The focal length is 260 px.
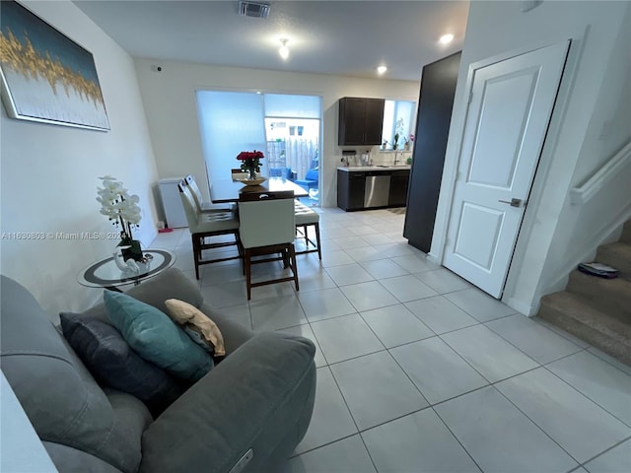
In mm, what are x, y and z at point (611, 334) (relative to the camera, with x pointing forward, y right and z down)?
(1698, 1944, 644)

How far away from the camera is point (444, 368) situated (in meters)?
1.63

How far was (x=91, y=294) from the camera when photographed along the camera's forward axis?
2197mm

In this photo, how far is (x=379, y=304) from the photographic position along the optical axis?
227cm

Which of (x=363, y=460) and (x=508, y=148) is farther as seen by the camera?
(x=508, y=148)

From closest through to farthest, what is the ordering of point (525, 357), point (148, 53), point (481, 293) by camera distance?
1. point (525, 357)
2. point (481, 293)
3. point (148, 53)

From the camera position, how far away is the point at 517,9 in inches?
74.2

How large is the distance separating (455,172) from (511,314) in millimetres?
1369

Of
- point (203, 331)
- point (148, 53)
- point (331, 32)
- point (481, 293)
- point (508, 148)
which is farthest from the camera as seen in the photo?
point (148, 53)

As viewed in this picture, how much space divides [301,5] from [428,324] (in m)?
2.99

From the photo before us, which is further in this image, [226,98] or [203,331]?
[226,98]

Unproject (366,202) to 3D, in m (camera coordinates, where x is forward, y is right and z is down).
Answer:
(5.24, 1.03, -0.69)

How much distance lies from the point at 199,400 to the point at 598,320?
2.54 metres

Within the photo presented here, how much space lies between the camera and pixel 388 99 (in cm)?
525

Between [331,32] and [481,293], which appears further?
[331,32]

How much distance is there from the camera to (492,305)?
7.34 ft

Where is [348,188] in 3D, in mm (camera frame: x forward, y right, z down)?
(5043, 643, -932)

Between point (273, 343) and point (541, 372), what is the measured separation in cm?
175

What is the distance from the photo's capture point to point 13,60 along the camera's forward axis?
158 cm

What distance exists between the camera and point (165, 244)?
357 cm

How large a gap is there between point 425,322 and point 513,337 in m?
0.60

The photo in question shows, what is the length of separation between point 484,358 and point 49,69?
12.0 ft

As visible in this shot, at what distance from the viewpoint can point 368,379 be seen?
156 cm
